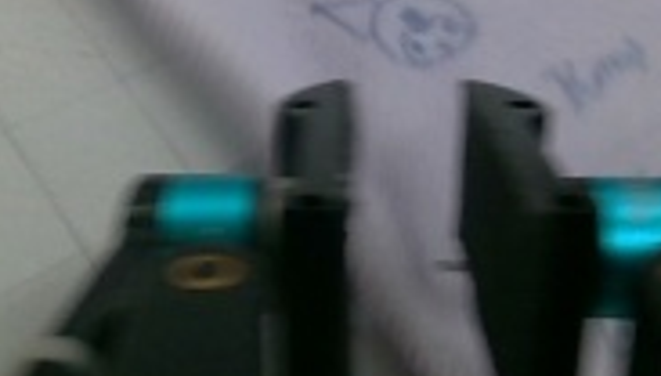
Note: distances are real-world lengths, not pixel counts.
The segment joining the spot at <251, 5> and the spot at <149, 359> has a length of 8.4 cm.
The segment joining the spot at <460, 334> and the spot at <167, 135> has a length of 5.3 cm.
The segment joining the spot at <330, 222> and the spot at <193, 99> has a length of 5.3 cm.
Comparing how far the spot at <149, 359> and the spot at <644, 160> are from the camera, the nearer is the spot at <149, 359>.
